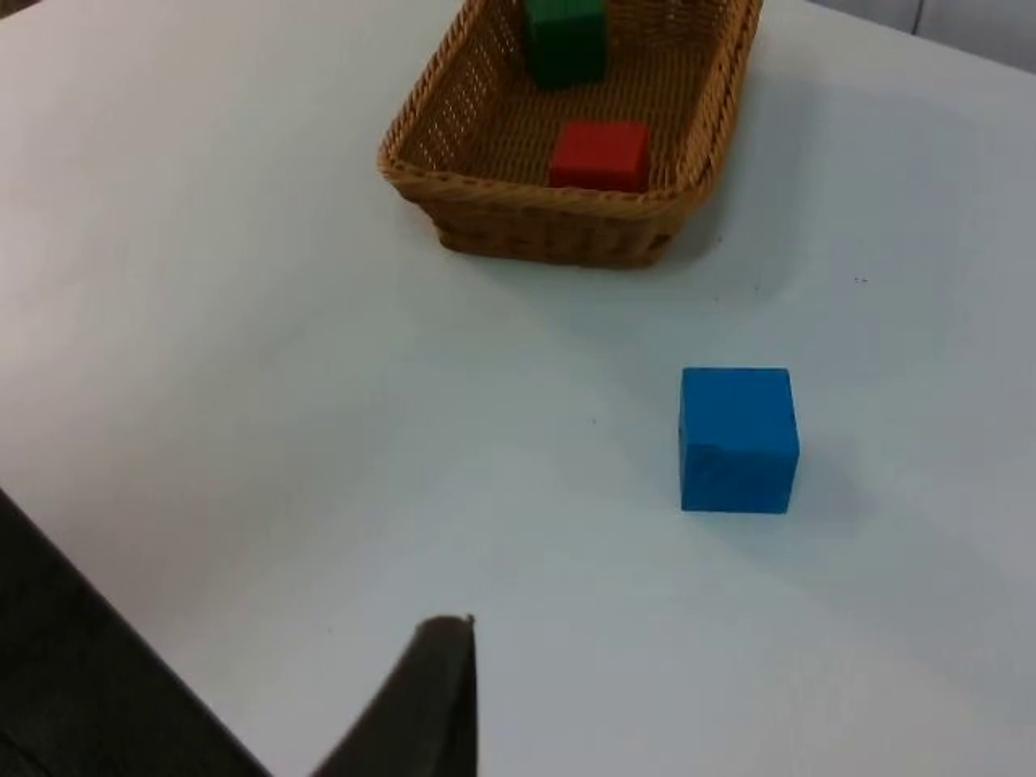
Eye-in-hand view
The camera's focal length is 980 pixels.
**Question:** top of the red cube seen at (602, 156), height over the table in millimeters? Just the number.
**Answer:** 66

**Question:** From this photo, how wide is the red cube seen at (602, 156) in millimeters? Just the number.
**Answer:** 53

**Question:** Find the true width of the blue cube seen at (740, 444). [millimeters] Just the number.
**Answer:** 51

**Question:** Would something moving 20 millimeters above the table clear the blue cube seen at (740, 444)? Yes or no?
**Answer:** No

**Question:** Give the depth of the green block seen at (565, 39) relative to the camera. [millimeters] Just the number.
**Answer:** 667

